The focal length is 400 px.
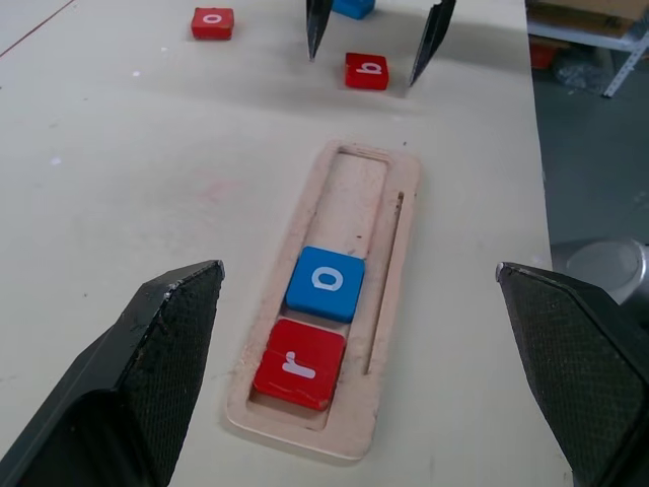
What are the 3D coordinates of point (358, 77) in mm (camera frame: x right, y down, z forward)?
(23, -116, 274)

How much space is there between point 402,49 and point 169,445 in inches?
12.58

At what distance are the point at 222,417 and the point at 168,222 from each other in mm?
101

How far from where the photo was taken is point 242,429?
14.8cm

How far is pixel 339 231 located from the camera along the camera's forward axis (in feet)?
0.664

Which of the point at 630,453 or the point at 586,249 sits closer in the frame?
the point at 630,453

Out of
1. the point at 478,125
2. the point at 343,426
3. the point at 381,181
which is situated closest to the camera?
the point at 343,426

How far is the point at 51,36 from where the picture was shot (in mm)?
288

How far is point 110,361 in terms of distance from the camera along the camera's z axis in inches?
2.38

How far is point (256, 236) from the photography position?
0.661ft

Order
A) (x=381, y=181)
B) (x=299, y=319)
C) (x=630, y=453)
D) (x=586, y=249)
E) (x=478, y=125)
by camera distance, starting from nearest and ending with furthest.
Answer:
(x=630, y=453)
(x=299, y=319)
(x=381, y=181)
(x=478, y=125)
(x=586, y=249)

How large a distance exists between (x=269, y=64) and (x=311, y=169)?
0.114 metres

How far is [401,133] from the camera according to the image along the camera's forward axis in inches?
10.01

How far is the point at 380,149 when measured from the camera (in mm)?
236

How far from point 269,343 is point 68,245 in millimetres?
111

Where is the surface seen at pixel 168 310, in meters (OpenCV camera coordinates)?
(-0.028, 0.012, 0.072)

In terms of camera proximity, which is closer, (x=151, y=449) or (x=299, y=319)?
(x=151, y=449)

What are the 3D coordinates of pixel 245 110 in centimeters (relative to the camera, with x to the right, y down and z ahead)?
(-5.1, -8.8, 25.7)

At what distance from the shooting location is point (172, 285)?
76 millimetres

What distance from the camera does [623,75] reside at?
55.94 inches

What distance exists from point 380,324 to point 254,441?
69mm

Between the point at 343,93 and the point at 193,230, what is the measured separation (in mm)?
145
